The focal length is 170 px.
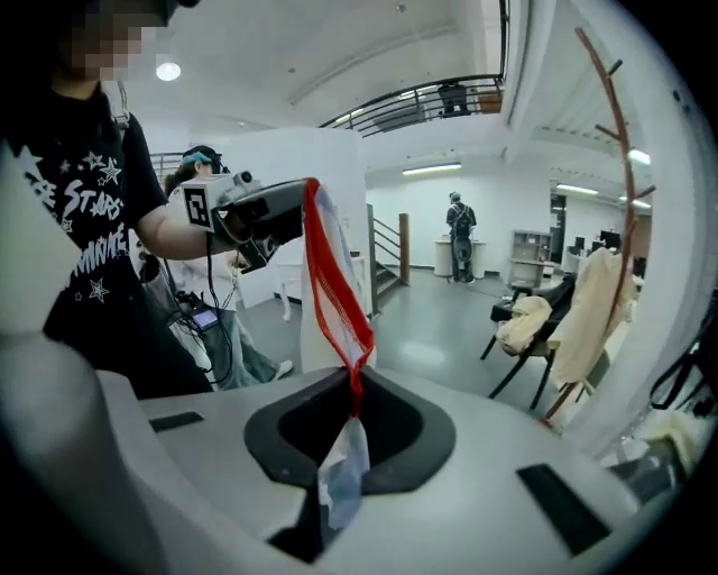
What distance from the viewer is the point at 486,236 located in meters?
3.437

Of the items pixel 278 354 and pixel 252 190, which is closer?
pixel 252 190

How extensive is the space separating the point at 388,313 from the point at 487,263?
10.571 feet

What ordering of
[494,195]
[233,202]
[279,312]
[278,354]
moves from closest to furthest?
[233,202] < [278,354] < [279,312] < [494,195]

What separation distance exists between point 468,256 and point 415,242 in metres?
1.659

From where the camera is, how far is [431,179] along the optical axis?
3846mm

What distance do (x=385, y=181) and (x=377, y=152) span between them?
92.0 centimetres

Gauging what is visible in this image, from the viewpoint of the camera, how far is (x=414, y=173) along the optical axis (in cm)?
385.4

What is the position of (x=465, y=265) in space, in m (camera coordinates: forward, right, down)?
(3.241, 2.299, -0.360)

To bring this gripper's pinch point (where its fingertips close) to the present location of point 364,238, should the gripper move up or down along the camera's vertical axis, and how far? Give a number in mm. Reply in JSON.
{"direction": "up", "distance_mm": 535}

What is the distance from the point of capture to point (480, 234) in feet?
11.495

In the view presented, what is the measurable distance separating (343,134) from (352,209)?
0.928 m

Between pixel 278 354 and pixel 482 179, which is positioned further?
pixel 482 179

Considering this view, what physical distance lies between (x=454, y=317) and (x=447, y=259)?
2150mm

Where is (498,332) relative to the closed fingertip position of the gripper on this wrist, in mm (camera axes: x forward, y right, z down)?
(655, 795, 228)

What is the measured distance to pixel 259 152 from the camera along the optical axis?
1794mm

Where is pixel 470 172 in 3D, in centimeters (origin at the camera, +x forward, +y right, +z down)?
(326.2, 278.6, -270.0)

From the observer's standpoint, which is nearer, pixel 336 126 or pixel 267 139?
pixel 267 139

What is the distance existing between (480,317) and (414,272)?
8.240 ft

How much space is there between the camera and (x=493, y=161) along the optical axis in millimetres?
2866

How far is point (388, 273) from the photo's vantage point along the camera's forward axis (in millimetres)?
3463

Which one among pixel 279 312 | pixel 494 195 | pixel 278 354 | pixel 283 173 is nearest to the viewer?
pixel 278 354

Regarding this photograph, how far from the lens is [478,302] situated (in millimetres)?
2291

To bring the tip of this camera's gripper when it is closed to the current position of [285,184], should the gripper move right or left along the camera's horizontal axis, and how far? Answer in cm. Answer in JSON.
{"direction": "left", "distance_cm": 7.4}

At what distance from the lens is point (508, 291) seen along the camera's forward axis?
2595mm

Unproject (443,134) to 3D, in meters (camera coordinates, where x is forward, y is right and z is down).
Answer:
(2.532, 1.743, -2.980)

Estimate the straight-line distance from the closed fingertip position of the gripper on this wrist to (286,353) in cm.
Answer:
178.0
